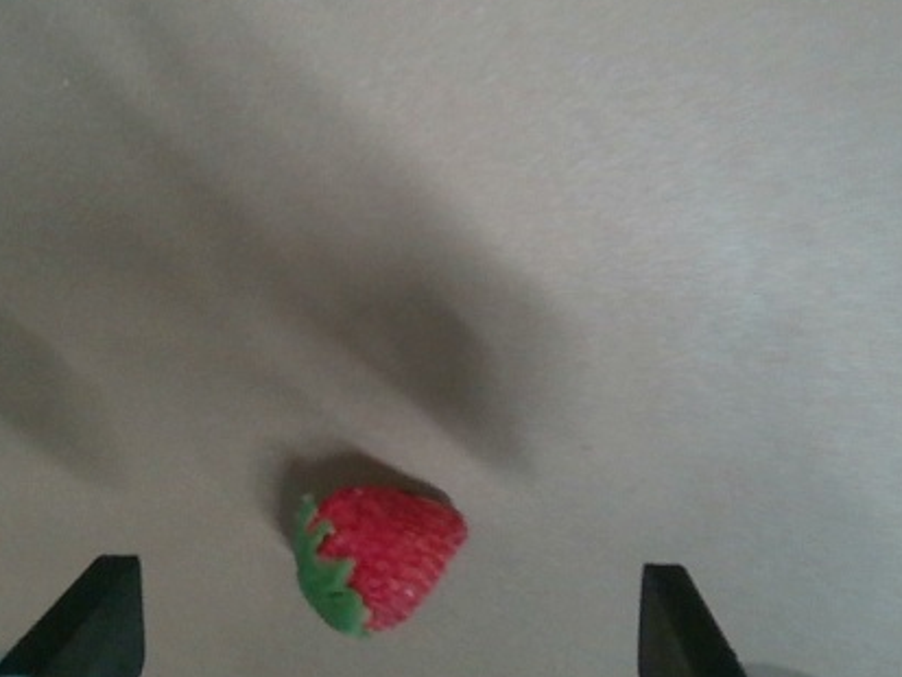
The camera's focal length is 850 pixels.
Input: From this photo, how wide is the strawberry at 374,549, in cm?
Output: 3.0 cm
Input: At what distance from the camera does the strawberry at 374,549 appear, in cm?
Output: 17.0 cm
